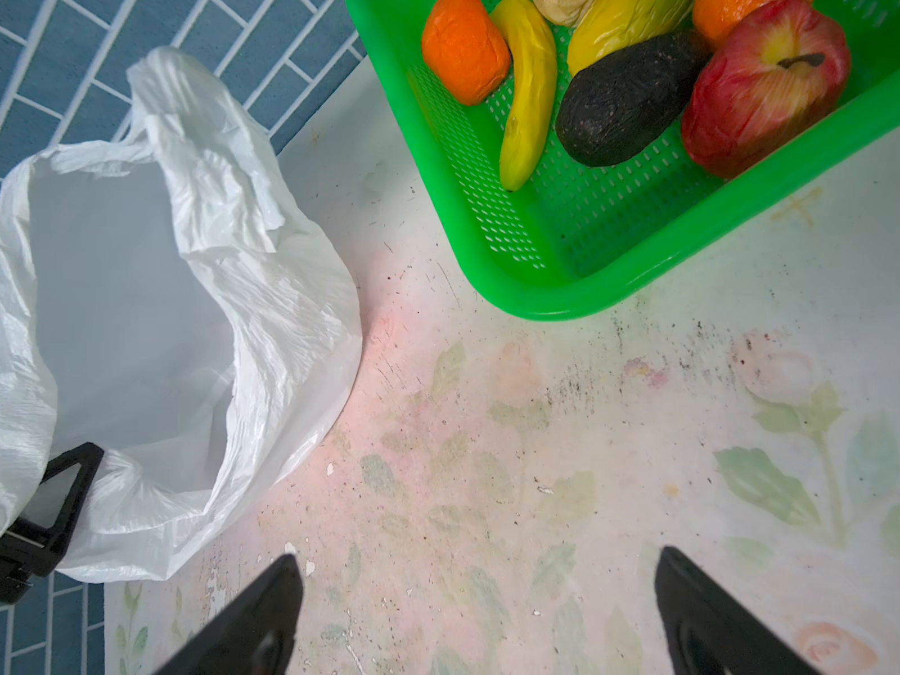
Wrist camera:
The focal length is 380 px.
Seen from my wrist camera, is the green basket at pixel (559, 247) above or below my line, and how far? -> Up: 0.024 metres
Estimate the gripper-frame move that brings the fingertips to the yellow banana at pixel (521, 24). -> Right: 0.042 metres, up: 0.166 metres, forward: 0.302 metres
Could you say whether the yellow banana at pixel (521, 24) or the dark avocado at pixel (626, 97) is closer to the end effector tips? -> The dark avocado
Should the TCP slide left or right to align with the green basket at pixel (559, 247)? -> Right
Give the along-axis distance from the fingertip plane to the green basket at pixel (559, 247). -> Approximately 0.228 metres
